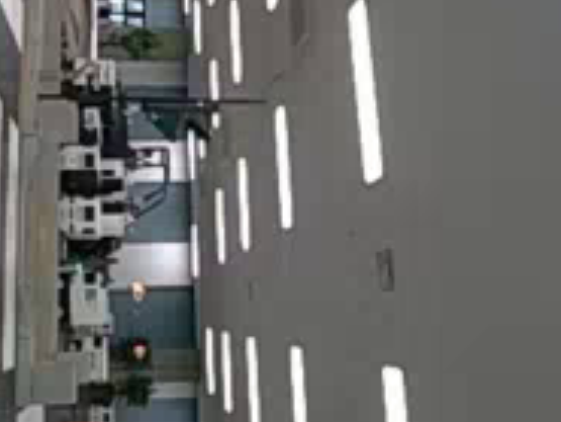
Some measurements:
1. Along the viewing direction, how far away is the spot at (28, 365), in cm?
608.8 centimetres.
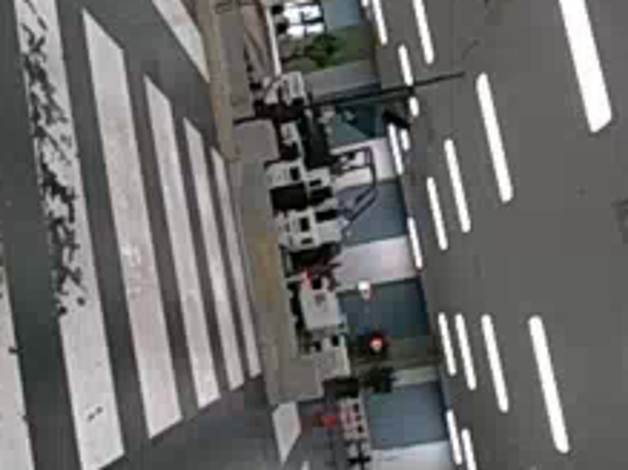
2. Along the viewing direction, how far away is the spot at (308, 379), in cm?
641.1 centimetres.
